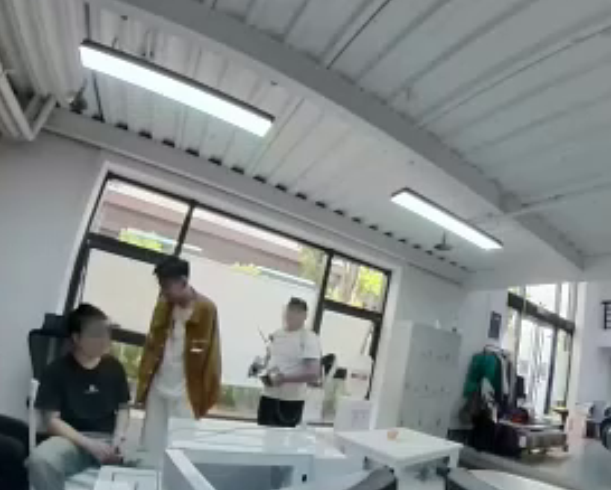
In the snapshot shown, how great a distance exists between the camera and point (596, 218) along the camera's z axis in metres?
2.383

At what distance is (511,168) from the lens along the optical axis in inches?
90.71

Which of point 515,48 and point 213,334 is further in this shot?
point 213,334

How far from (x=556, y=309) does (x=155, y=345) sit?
609.7 cm

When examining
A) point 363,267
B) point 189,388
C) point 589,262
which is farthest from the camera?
point 363,267

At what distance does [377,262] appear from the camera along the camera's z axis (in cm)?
452.6

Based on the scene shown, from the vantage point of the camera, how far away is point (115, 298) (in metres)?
3.537

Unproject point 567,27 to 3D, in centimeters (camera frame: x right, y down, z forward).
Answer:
(111.6, -111.4, 118.4)

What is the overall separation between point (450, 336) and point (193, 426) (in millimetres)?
3942

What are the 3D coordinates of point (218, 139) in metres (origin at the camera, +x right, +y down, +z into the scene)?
(-0.813, -0.956, 3.237)

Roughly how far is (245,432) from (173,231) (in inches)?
125.93

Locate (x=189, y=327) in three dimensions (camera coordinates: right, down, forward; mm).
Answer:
(-745, 495, 2161)

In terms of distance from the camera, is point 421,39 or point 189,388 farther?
point 189,388

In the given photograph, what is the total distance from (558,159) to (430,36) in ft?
4.295

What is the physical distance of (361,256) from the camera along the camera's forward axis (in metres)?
4.447

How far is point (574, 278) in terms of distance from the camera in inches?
126.14

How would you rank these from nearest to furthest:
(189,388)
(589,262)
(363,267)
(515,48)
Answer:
1. (515,48)
2. (189,388)
3. (589,262)
4. (363,267)

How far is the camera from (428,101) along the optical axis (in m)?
2.031

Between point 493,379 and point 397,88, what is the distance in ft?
14.139

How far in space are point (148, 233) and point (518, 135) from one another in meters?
3.562

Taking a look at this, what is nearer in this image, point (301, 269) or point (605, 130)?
point (605, 130)

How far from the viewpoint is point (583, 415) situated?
4.628m

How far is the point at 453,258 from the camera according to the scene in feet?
14.813
